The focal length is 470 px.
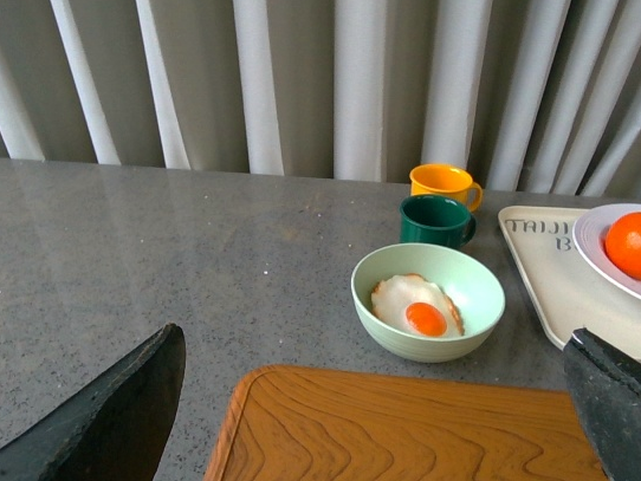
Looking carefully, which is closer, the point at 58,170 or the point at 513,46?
the point at 513,46

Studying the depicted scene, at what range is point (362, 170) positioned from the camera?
0.691m

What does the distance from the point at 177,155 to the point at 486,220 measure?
456 mm

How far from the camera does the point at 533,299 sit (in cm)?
45.4

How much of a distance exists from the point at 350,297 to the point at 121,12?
50.2cm

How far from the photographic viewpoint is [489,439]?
1.054 feet

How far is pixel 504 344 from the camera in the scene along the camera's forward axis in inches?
16.31

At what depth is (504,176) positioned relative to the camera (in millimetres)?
669

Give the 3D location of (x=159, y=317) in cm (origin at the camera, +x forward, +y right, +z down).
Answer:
(44.6, -15.2, 7.2)

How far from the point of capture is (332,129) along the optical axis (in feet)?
2.290

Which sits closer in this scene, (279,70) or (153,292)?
(153,292)

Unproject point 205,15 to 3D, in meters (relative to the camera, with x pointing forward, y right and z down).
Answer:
(0.620, -0.151, -0.295)

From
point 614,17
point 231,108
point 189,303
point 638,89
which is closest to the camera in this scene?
point 189,303

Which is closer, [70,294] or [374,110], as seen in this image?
[70,294]

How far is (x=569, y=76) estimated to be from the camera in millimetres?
564

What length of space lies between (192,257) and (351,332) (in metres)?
0.214

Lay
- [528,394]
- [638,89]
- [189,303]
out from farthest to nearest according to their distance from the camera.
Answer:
[638,89], [189,303], [528,394]

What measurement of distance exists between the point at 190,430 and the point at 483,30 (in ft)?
1.710

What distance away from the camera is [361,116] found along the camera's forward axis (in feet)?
2.100

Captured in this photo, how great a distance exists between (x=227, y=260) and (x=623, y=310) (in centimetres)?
41.0

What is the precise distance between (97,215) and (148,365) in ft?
1.952

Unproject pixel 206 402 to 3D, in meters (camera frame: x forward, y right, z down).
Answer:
(0.360, -0.087, 0.124)

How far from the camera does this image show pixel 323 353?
0.403 metres
